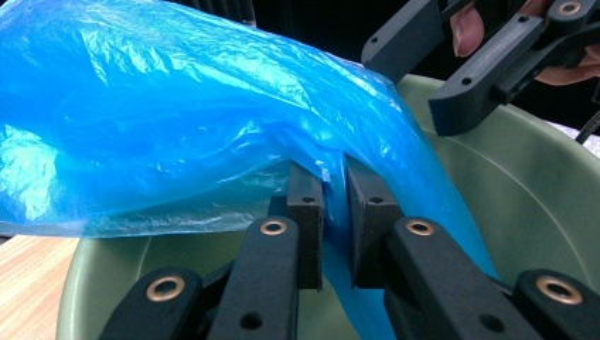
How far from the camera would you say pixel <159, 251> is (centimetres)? approximately 15.7cm
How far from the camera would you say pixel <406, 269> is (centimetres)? approximately 6.3cm
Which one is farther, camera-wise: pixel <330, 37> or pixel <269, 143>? pixel <330, 37>
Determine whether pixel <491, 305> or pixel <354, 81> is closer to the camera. pixel <491, 305>
